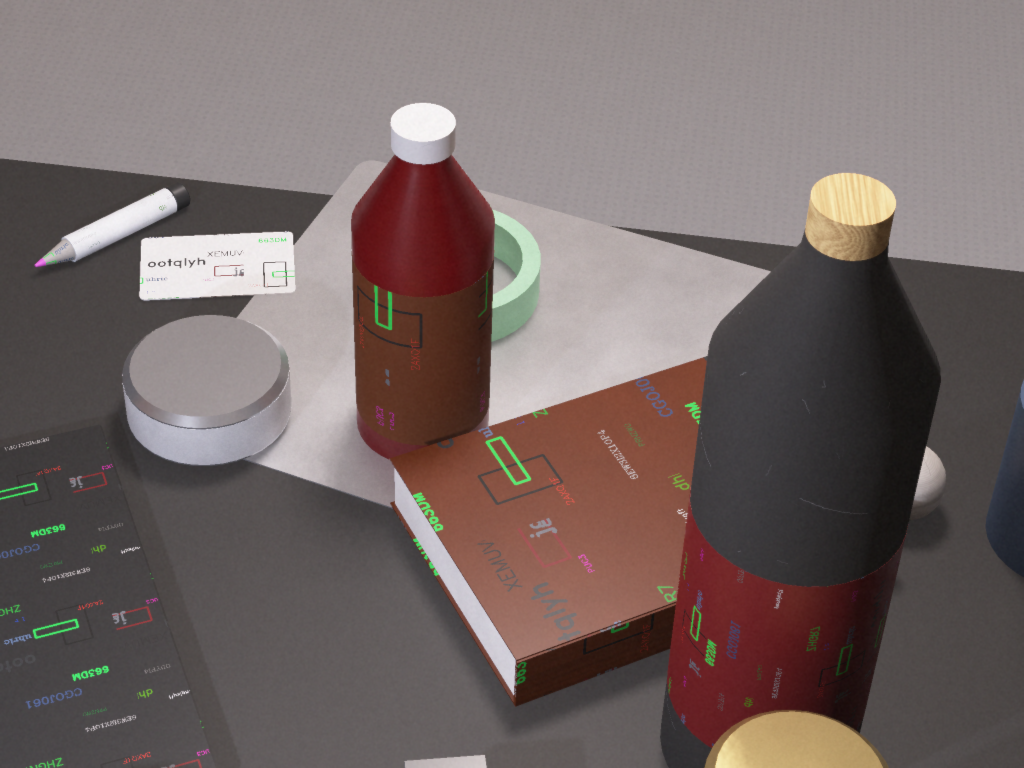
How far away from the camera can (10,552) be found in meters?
1.006

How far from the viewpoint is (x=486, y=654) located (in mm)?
982

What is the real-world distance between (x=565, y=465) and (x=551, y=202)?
56.91 inches

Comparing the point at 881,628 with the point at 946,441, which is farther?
the point at 946,441

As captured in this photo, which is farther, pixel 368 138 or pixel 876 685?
pixel 368 138

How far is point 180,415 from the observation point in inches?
41.12

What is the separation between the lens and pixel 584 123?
8.431ft

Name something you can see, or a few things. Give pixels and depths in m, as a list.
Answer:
- can [207, 390]: 1.058 m
- marker [118, 225]: 1.189 m

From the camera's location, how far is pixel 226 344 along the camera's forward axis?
1084mm

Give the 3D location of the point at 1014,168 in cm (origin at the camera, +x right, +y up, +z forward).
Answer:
(60.6, 26.0, 252.8)

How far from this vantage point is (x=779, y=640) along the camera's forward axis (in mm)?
837

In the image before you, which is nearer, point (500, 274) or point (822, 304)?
point (822, 304)

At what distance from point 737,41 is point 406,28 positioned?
428 millimetres

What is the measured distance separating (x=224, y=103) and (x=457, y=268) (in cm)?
164.8

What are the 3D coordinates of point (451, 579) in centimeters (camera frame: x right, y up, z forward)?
(-2.9, -9.3, 100.1)

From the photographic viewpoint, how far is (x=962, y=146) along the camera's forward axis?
2558 mm

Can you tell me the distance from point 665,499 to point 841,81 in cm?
172.9

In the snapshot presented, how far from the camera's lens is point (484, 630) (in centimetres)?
97.7
